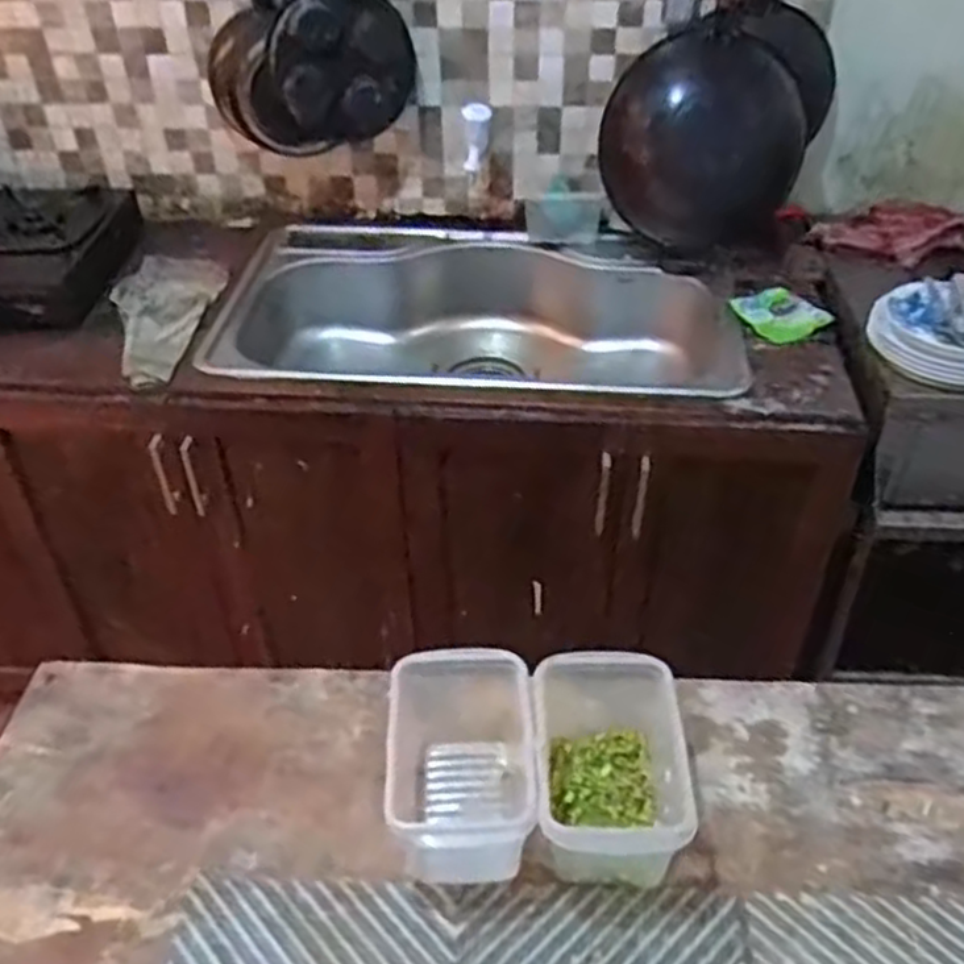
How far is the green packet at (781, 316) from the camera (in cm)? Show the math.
Endpoints: (729, 302), (833, 320)
True size ≈ 16.9 cm
Size in pixels = sqrt((833 - 729)^2 + (320 - 302)^2) = 106 px
Focal length ≈ 940 px
Distance = focal length * true size / size in pixels = 940 * 16.9 / 106 = 149.9 cm
